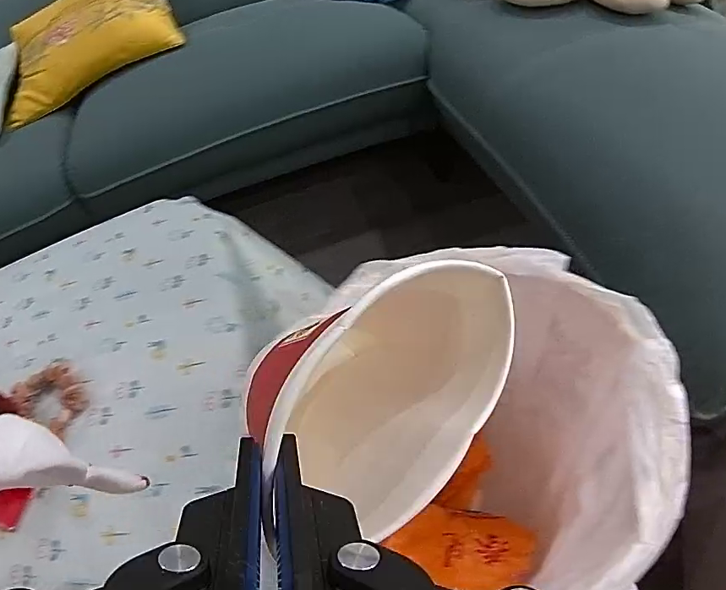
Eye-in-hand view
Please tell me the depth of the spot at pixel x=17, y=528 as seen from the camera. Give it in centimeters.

28.1 centimeters.

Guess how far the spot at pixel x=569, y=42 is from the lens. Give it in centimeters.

Roughly 68.9 centimeters from the viewpoint.

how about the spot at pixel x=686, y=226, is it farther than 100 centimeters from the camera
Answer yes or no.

No.

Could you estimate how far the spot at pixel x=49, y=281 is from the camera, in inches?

The spot at pixel x=49, y=281 sits about 18.2 inches away.

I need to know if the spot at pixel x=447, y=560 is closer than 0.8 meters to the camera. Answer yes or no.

Yes.

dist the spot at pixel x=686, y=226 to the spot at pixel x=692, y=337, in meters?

roughly 0.111 meters

